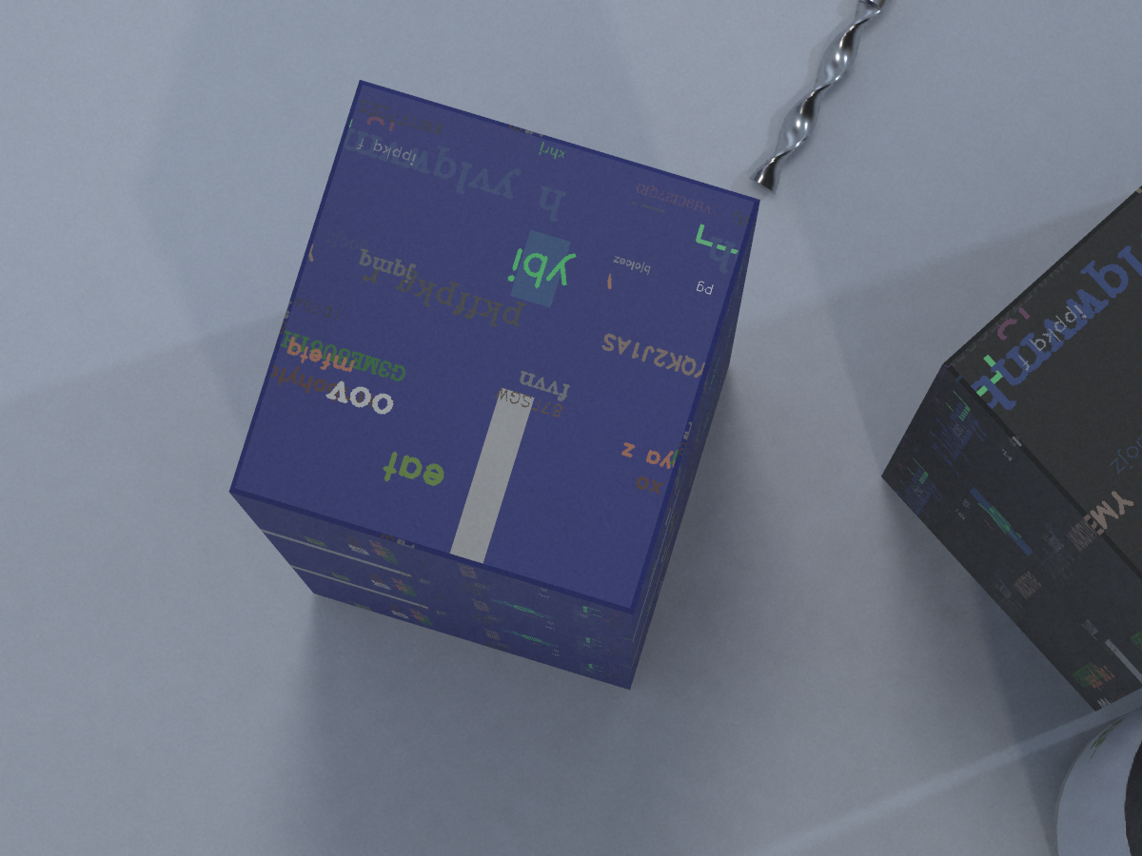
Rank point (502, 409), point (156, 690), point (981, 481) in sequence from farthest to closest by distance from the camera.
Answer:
1. point (156, 690)
2. point (981, 481)
3. point (502, 409)

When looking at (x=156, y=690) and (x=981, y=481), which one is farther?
(x=156, y=690)

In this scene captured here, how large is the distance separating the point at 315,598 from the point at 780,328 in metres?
0.11

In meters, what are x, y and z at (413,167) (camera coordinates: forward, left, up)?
(0.700, 0.025, 0.041)

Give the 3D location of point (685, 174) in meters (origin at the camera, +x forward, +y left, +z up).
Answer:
(0.899, -0.023, 0.052)

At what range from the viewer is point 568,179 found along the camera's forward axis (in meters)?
0.70

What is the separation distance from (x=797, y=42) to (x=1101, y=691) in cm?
14.9

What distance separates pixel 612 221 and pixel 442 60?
0.691 ft

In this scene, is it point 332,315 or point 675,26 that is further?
point 675,26

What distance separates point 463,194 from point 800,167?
210 mm

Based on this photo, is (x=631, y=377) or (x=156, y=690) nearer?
(x=631, y=377)

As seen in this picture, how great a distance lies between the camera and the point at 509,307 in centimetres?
69.7

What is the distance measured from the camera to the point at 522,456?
69.4cm

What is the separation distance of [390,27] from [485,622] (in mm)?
148

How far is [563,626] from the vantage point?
2.506 feet

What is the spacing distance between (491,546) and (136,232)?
227mm

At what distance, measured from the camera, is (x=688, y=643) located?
34.95 inches

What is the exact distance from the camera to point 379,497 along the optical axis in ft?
2.28

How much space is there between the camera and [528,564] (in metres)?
0.69

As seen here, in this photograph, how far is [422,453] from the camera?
695 millimetres

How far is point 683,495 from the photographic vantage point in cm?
82.1

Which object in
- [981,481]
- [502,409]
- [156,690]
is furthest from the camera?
[156,690]

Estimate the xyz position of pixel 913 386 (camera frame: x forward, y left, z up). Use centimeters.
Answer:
(89.4, -6.9, 0.8)
